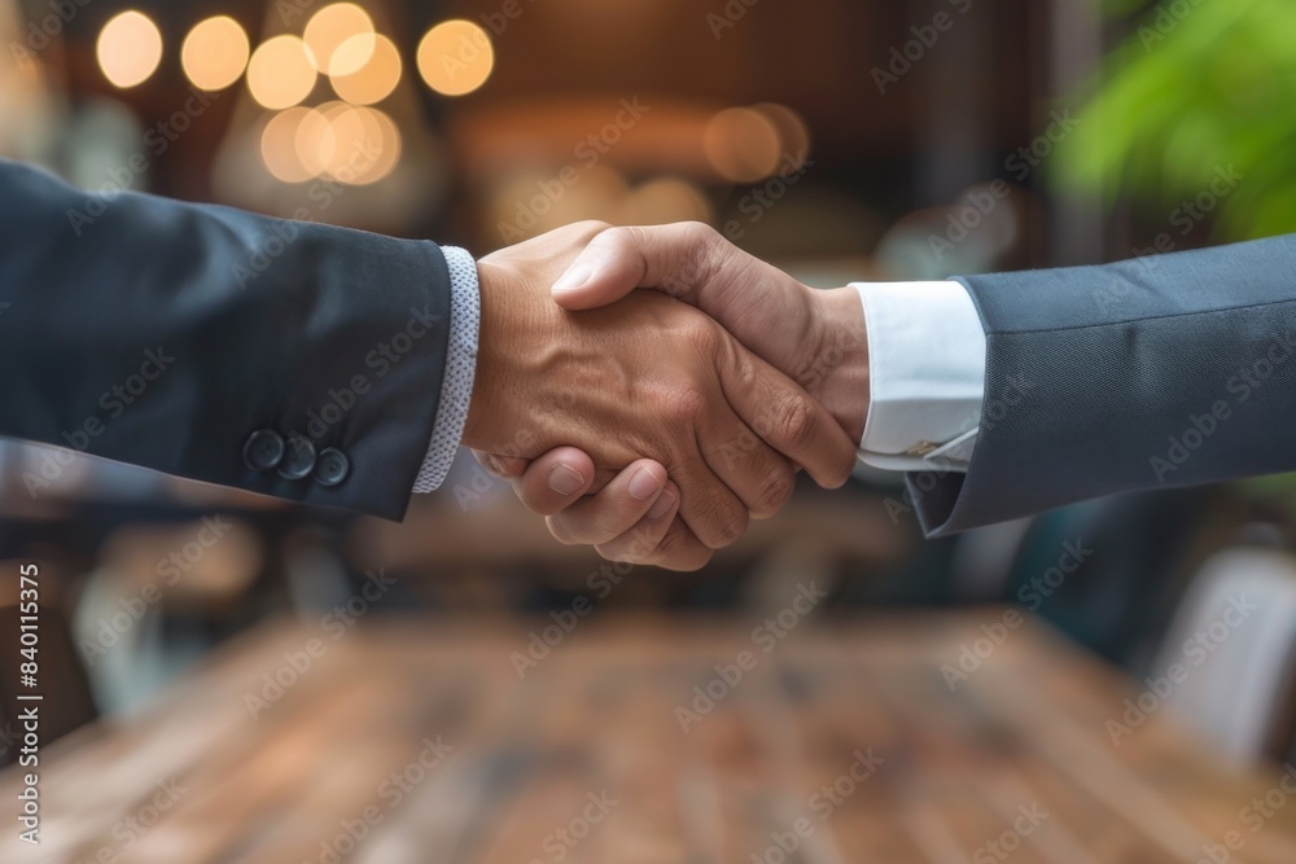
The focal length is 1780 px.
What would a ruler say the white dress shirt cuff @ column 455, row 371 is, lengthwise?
9.0 cm.
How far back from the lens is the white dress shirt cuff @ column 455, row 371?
66.8 cm.
